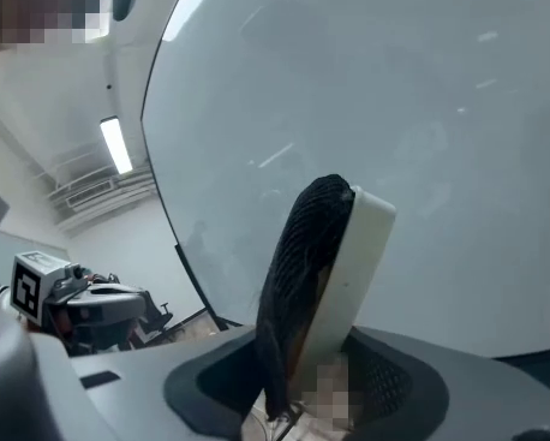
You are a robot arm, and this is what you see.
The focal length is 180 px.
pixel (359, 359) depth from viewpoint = 3 inches
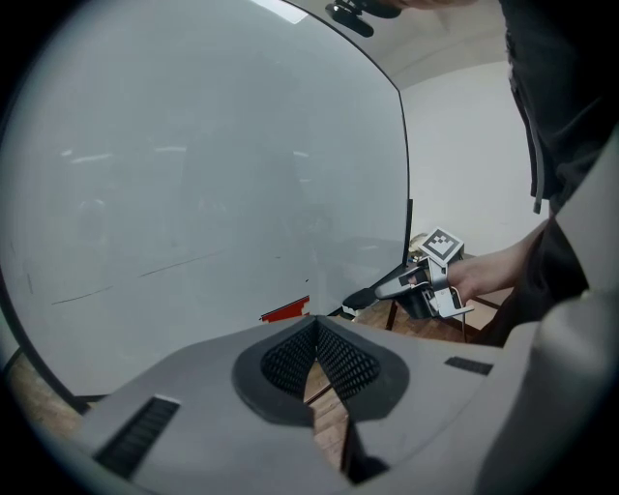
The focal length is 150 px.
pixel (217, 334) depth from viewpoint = 8 inches
